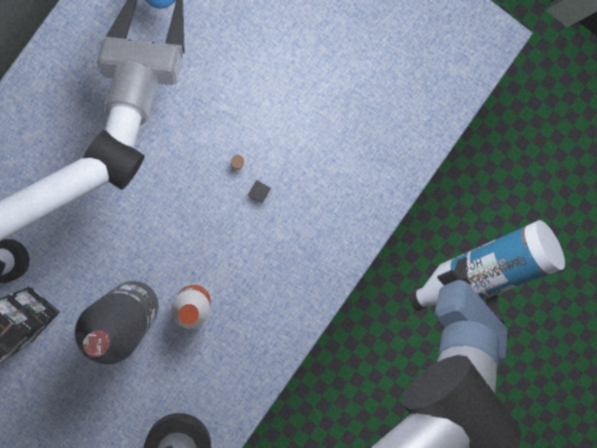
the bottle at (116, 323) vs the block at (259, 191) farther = block
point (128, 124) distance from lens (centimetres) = 83
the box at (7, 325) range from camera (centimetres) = 89
